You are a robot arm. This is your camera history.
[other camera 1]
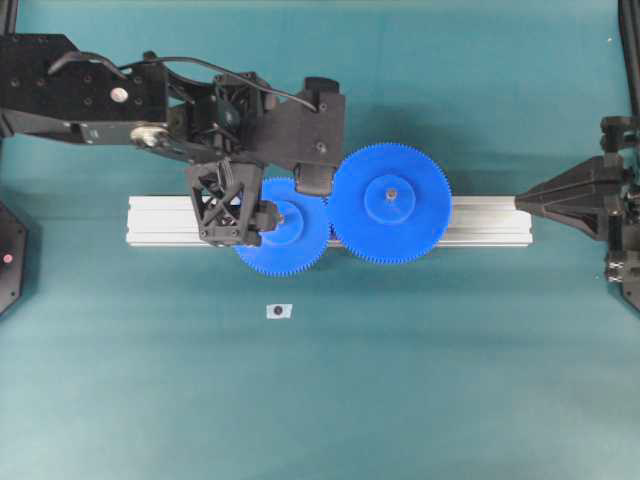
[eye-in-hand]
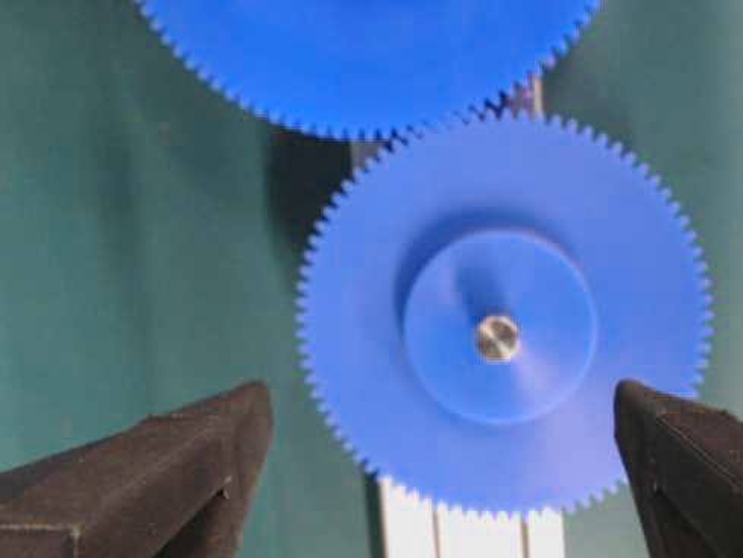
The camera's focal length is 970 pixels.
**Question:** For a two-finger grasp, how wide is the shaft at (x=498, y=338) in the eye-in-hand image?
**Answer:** Just about 12mm.

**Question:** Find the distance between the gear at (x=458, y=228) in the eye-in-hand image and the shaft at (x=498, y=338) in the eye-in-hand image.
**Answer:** My estimate is 40mm.

